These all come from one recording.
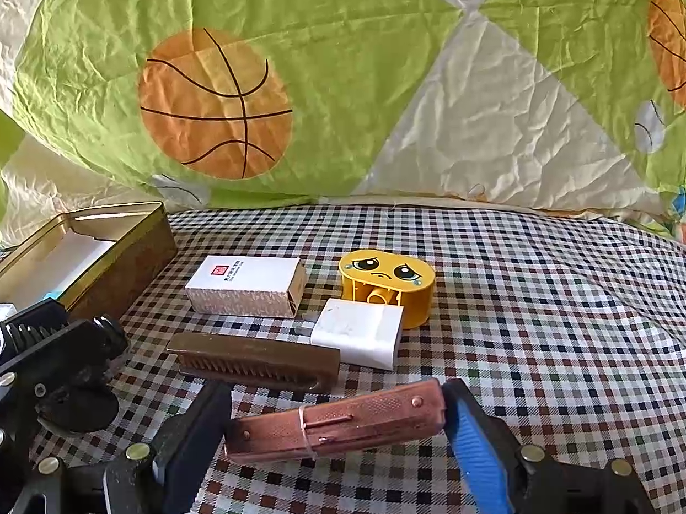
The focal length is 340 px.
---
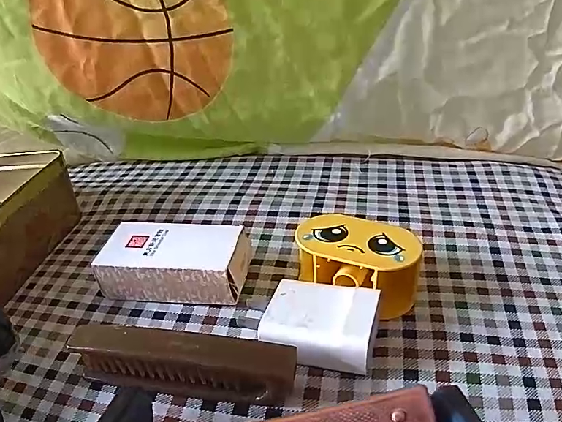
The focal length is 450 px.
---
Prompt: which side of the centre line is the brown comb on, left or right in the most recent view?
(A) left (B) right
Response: A

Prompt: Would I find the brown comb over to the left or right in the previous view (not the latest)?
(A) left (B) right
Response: A

